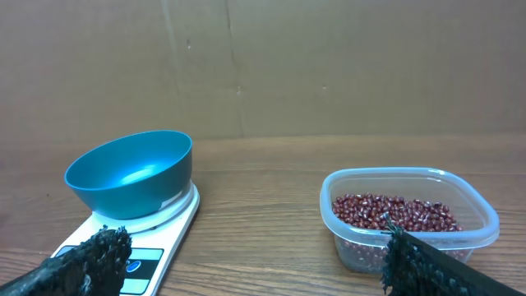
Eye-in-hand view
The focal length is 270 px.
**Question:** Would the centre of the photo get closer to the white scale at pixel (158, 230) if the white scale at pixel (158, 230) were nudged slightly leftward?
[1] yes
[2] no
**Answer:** [2] no

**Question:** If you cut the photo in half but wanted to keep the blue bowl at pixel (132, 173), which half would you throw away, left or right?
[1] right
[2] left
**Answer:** [1] right

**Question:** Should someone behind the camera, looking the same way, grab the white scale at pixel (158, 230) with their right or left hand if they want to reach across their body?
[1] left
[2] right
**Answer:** [2] right

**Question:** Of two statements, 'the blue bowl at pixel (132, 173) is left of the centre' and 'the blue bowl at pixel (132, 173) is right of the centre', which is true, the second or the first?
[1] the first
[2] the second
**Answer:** [1] the first

